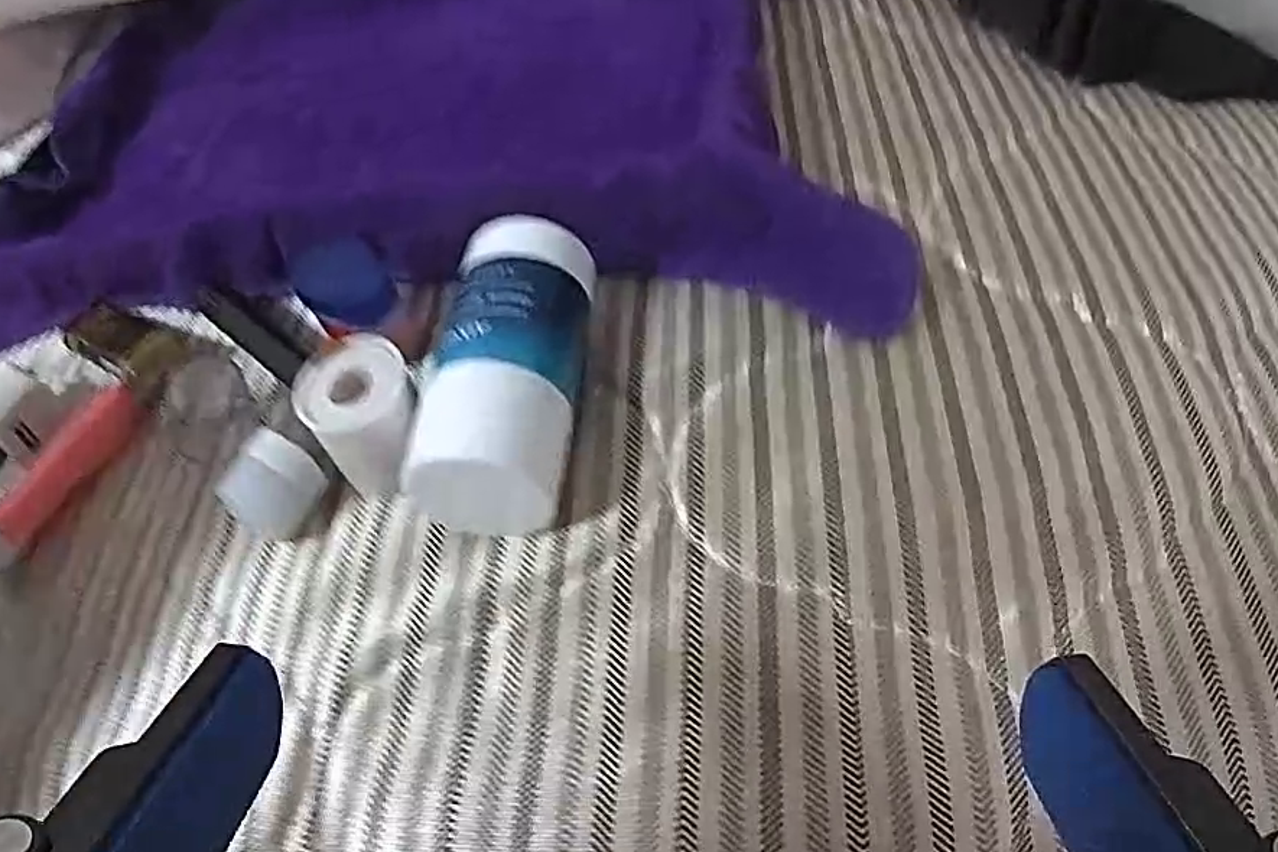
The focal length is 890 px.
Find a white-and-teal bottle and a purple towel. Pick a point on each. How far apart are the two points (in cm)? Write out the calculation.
White-and-teal bottle: pixel (504, 374), depth ~ 19.5 cm
Purple towel: pixel (415, 100), depth ~ 33.5 cm
Gap across the image ~ 13.2 cm
Depth gap = 33.5 - 19.5 = 14.0 cm
Total distance = sqrt(gap across the image**2 + depth gap**2) = sqrt(13.2**2 + 14.0**2) = 19.2 cm
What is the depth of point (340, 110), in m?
0.34
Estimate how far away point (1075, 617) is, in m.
0.17
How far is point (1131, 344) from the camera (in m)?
0.21
